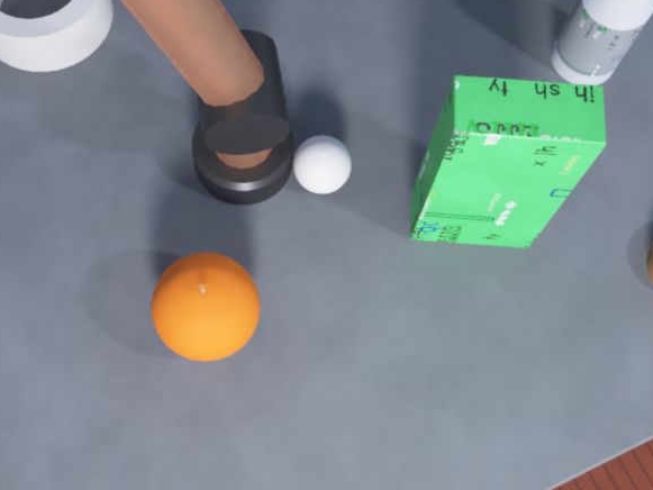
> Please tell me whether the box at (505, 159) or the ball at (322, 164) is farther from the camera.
The ball lies farther out.
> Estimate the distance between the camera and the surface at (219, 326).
Approximately 61 cm.
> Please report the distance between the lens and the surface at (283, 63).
Around 75 cm.
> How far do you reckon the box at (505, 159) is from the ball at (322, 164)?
Best guess: 15 cm.
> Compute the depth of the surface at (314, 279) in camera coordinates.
Roughly 69 cm from the viewpoint.
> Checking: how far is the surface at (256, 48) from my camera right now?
That's 60 cm.
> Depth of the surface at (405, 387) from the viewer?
66 cm.
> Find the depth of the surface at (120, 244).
69 cm.
